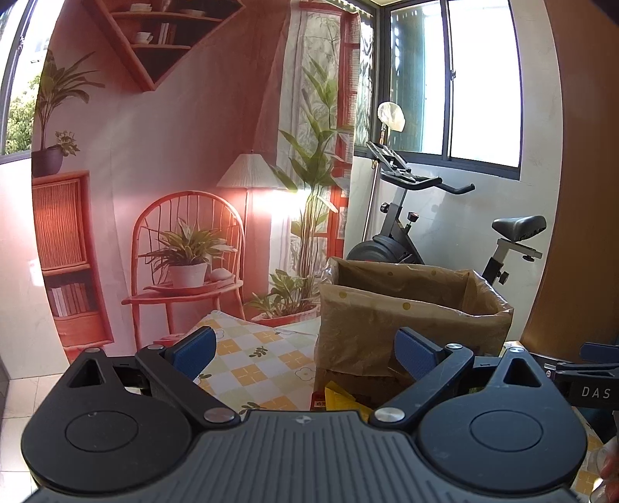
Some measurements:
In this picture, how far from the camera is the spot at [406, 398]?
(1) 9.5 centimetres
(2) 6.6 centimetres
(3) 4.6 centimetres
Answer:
2
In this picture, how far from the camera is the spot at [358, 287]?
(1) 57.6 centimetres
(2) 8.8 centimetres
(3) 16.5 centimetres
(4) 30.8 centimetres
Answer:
1
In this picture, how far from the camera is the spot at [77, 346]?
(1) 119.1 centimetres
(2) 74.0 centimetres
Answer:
2
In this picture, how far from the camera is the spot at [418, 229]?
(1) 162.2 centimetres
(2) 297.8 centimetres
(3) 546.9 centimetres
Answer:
1
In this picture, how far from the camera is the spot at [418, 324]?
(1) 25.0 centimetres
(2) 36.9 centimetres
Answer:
2
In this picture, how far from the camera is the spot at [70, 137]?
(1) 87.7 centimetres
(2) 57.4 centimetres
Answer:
2
